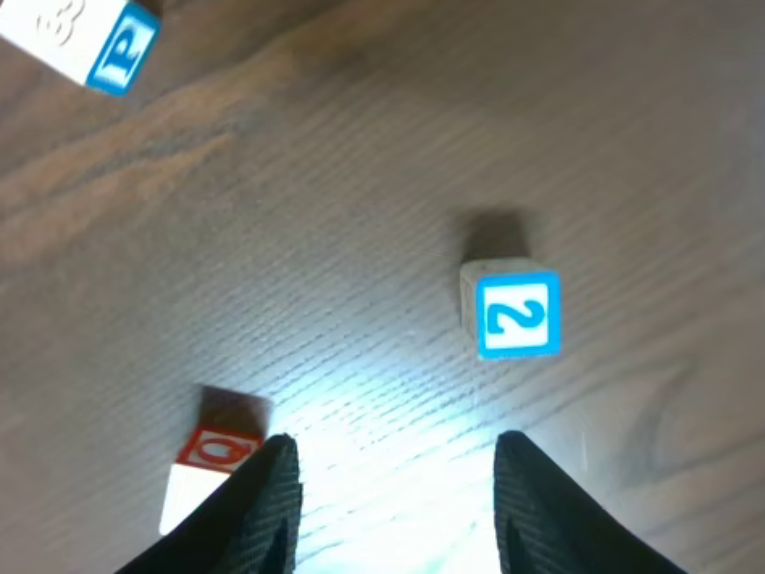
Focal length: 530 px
1. If this photo were flipped horizontally, left to right, would the cube near (218, 450) be on the right or left side of the block near (89, 33)?
left
2. Reading the camera's view from left to right, is the gripper reached before the cube near (218, 450)?
no
